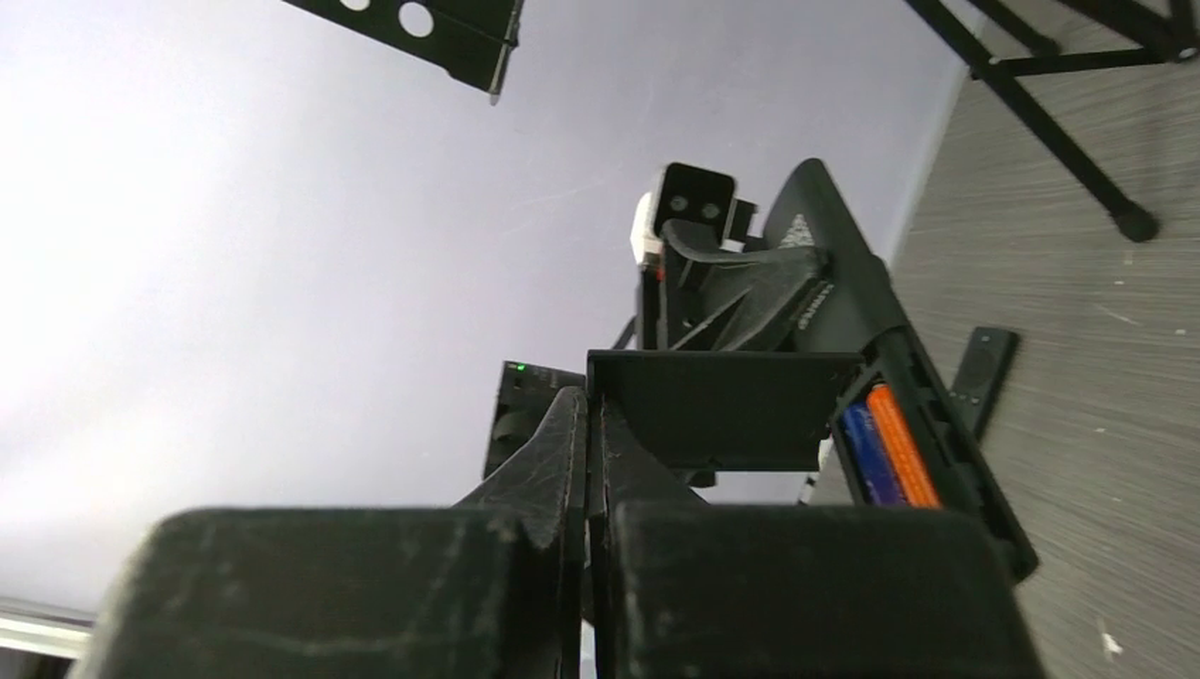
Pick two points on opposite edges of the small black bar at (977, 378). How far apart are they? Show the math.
Real size ~ 3.7 cm
Edges: (956, 370), (1002, 388)
Size in the image = sqrt((1002 - 956)**2 + (388 - 370)**2) = 49 px
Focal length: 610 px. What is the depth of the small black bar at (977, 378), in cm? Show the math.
Distance = focal length * real size / size in the image = 610 * 3.7 / 49 = 46.1 cm
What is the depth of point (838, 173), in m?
0.694
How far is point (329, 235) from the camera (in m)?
0.642
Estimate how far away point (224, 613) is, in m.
0.031
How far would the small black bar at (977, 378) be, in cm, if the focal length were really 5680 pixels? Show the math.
Distance = focal length * real size / size in the image = 5680 * 3.7 / 49 = 428.9 cm
